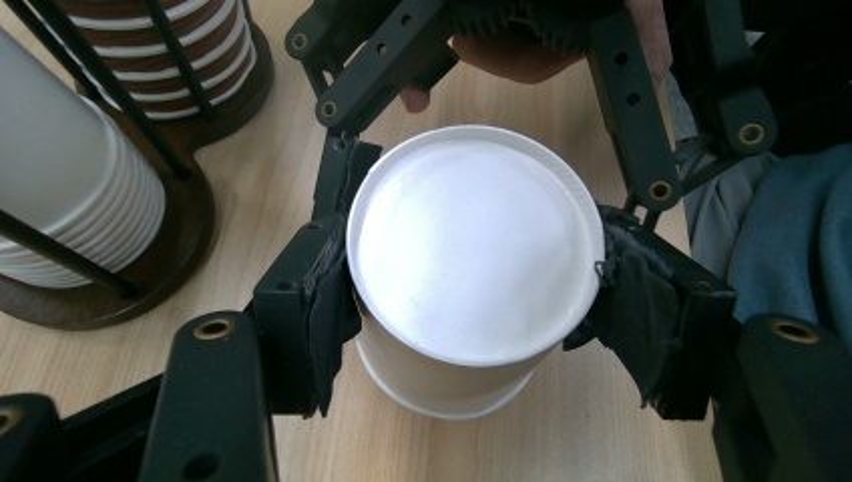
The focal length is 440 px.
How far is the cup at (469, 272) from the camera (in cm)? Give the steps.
Real size ≈ 4.8 cm
Opposite edges: (350, 272), (595, 272)
Size in pixels = 595 − 350 = 245 px
Distance from the camera = focal length × real size ÷ size in pixels = 440 × 4.8 ÷ 245 = 8.6 cm
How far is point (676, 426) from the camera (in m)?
0.21
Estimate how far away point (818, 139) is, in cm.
32.1
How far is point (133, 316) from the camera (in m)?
0.20
